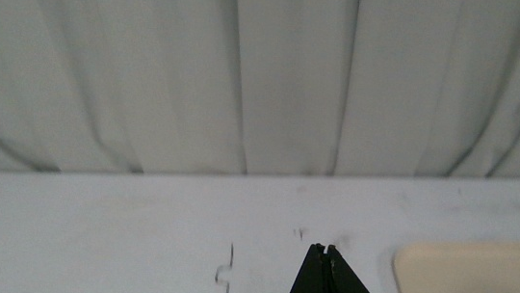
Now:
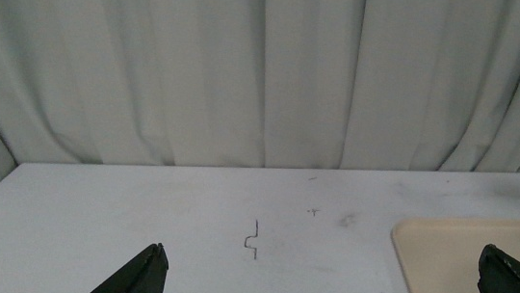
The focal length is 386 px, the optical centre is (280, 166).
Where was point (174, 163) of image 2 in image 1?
[142, 170]
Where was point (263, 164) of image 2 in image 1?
[244, 171]
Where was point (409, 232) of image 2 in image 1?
[414, 260]
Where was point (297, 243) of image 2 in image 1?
[278, 276]
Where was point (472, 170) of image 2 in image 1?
[488, 176]
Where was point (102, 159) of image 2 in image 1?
[58, 166]
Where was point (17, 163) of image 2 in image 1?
out of view
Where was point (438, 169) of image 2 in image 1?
[449, 174]
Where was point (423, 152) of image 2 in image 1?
[430, 158]
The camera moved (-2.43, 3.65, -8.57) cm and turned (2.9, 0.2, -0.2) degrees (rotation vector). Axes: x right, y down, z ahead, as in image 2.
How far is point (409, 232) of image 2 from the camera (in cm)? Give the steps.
Match in image 1: (414, 260)
Lens distortion: small
With the camera's turn undone = (414, 260) rotated by (-2.9, -0.2, 0.2) degrees = (414, 281)
Disparity in y = 281 − 232 = 49 px
Pixels from centre = 281 − 166 = 115 px
Depth = (focal length × move down − pixels from centre × move ahead) / disparity = (386 × 3.65 − 115 × (-8.57)) / 49 = (1408.9 − (-985.55)) / 49 = 2394.45 / 49 = 48.9 cm
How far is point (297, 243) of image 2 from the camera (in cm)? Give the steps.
Match in image 1: (278, 276)
Lens distortion: small
With the camera's turn undone = (278, 276) rotated by (-2.9, -0.2, 0.2) degrees = (276, 297)
Disparity in y = 297 − 243 = 54 px
Pixels from centre = 297 − 166 = 131 px
Depth = (focal length × move down − pixels from centre × move ahead) / disparity = (386 × 3.65 − 131 × (-8.57)) / 54 = (1408.9 − (-1122.67)) / 54 = 2531.57 / 54 = 46.9 cm
